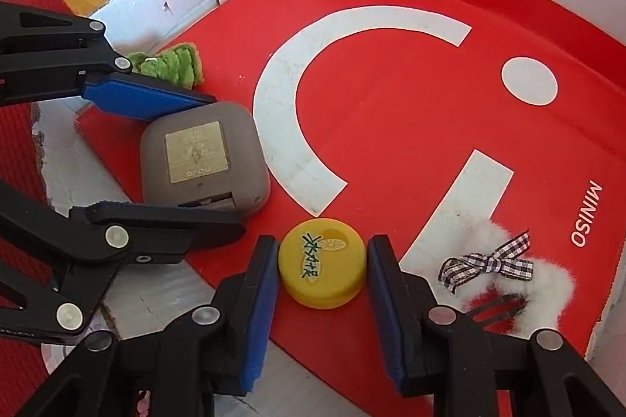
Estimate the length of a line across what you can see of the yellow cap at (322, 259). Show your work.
Physical size ≈ 2.8 cm
Endpoints: (322, 218), (322, 310)
Size in pixels = 310 − 218 = 92 px
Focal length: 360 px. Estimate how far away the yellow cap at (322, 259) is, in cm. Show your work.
Distance from the camera = focal length × physical size ÷ size in pixels = 360 × 2.8 ÷ 92 = 11.0 cm
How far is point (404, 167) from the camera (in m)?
0.132
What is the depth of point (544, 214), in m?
0.117
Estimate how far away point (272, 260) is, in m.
0.101
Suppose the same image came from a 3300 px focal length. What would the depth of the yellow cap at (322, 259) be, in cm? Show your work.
Distance from the camera = focal length × physical size ÷ size in pixels = 3300 × 2.8 ÷ 92 = 100.4 cm
